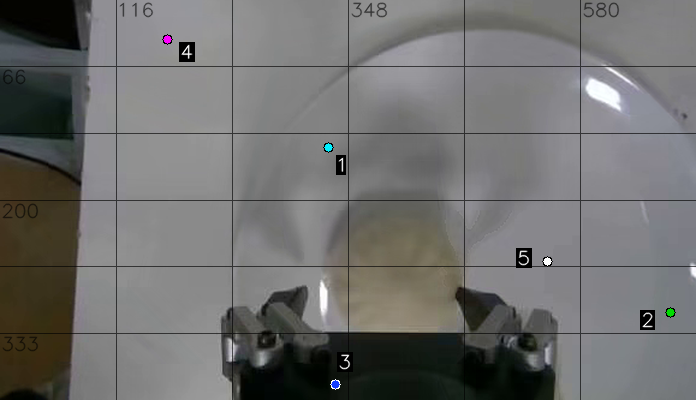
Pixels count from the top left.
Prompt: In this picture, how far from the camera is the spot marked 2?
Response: 25.7 cm.

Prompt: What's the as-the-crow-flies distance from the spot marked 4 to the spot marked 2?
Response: 38.2 cm.

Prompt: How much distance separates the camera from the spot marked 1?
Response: 24.1 cm.

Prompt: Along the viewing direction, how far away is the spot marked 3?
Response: 13.3 cm.

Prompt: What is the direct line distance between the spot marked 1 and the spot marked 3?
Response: 14.4 cm.

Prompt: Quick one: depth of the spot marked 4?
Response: 25.7 cm.

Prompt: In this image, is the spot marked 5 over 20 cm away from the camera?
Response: Yes.

